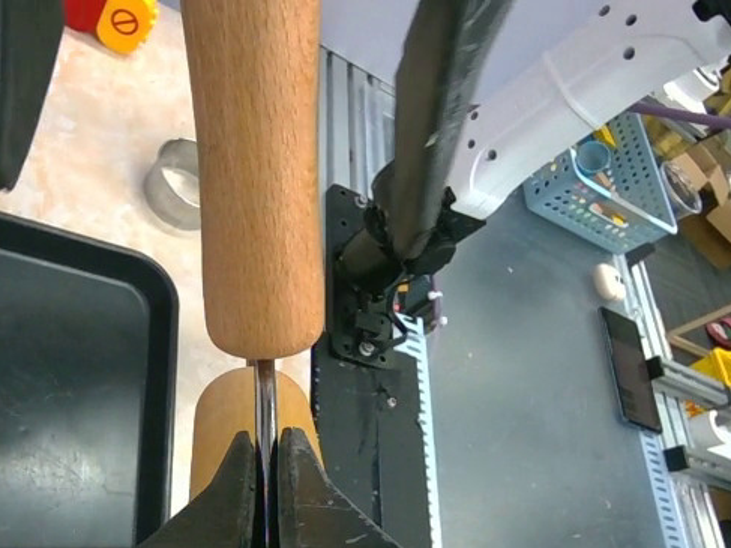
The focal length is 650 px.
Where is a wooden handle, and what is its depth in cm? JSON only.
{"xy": [251, 36], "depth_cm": 11.8}
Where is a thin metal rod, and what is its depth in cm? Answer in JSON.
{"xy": [264, 368], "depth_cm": 15.3}
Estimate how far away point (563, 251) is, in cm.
87.5
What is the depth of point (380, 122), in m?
0.768
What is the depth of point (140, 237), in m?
0.523
